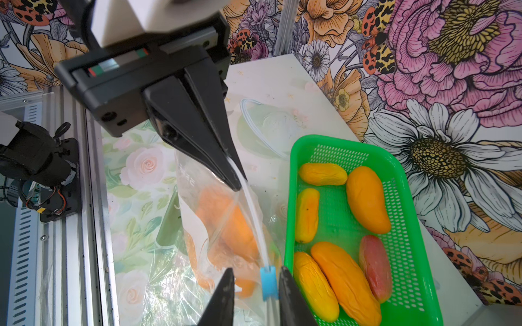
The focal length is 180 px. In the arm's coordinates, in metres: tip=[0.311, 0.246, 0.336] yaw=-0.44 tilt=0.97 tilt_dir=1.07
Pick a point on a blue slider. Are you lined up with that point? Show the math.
Blue slider: pixel (268, 282)
Going straight down, the gripper lands at: (257, 274)
Offset right in the picture ≈ 0.005 m
Offset up in the picture ≈ -0.003 m
Picture right, in the arm's axes = (cos(yaw), sin(yaw)) = (cos(-0.44), sin(-0.44)) = (0.905, -0.426)
Picture up, in the arm's axes = (-sin(yaw), cos(yaw)) = (0.426, 0.905)
Move = offset right × picture right + offset up × picture up = 0.005 × (0.905, -0.426) + (-0.003) × (0.426, 0.905) = (0.003, -0.005) m
Target = tip + move = (0.311, 0.246) + (0.003, -0.005) = (0.314, 0.241) m
Distance to move = √(0.003² + (-0.005)²) = 0.006 m
Lined up (within 0.02 m)? 0.006 < 0.02, so yes
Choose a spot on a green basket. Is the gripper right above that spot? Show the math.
Green basket: pixel (337, 212)
Going straight down, the gripper lands at: (257, 274)
Offset right in the picture ≈ 0.233 m
Offset up in the picture ≈ 0.135 m
Picture right, in the arm's axes = (cos(yaw), sin(yaw)) = (cos(-0.44), sin(-0.44)) = (0.905, -0.426)
Picture up, in the arm's axes = (-sin(yaw), cos(yaw)) = (0.426, 0.905)
Move = offset right × picture right + offset up × picture up = 0.233 × (0.905, -0.426) + 0.135 × (0.426, 0.905) = (0.268, 0.023) m
Target = tip + move = (0.311, 0.246) + (0.268, 0.023) = (0.579, 0.269) m
Distance to move = √(0.268² + 0.023²) = 0.269 m
Lined up (within 0.02 m)? 0.269 ≥ 0.02, so no
